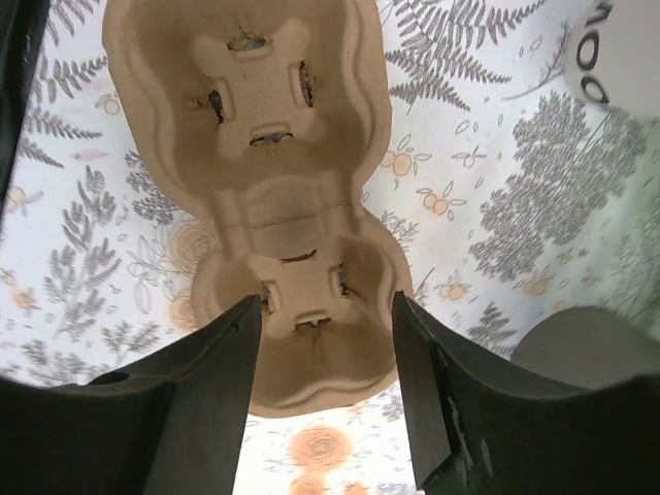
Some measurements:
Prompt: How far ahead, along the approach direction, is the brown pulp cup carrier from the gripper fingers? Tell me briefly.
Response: 101 millimeters along the approach axis.

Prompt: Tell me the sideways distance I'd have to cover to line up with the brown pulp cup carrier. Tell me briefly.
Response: It's 35 millimeters to the left.

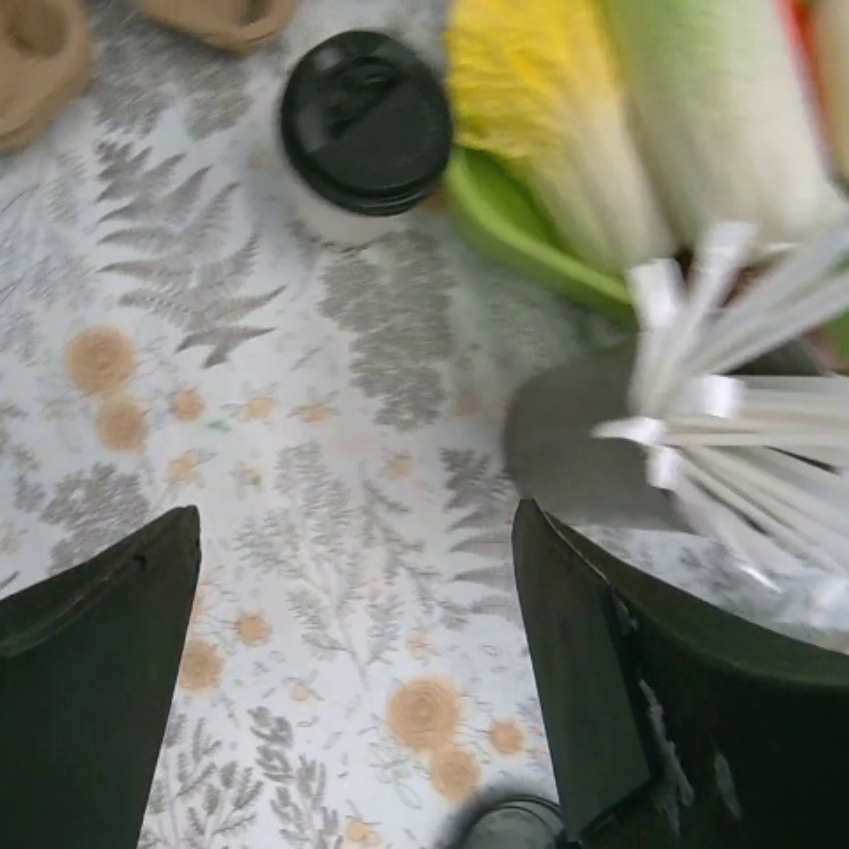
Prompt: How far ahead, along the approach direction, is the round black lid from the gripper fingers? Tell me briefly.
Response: 248 millimeters along the approach axis.

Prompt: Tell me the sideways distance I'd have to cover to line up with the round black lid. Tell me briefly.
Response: It's 1 millimeter to the right.

